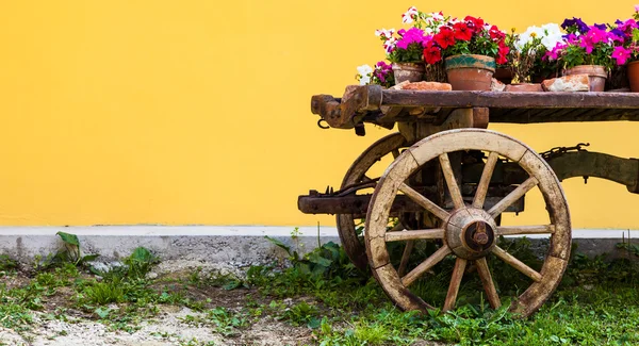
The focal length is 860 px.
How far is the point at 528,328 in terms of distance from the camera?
4031 mm

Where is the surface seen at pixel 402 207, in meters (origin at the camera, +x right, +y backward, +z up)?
(0.43, -4.46, -0.18)

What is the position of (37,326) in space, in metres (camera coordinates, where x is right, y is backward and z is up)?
(-1.36, -4.15, -0.74)

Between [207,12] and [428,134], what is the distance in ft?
6.65

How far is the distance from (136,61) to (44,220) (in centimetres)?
125

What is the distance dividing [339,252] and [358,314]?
985 millimetres

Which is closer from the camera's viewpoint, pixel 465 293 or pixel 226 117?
pixel 465 293

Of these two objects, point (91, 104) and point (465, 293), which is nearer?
point (465, 293)

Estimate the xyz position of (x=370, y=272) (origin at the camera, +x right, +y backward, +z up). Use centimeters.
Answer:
(31, -526, -60)

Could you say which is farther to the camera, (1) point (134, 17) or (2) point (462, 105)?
(1) point (134, 17)

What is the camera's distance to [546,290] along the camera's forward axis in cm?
421

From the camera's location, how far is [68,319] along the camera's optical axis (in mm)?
4340

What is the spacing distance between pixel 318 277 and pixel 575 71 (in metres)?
1.88

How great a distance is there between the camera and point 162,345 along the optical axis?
13.1ft

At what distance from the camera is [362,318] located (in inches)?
166

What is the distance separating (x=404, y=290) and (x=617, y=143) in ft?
8.76

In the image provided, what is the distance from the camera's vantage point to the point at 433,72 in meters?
4.51

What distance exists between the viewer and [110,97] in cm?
587

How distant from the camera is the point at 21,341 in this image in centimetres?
386

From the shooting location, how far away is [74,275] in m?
5.33

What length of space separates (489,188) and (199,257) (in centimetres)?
204
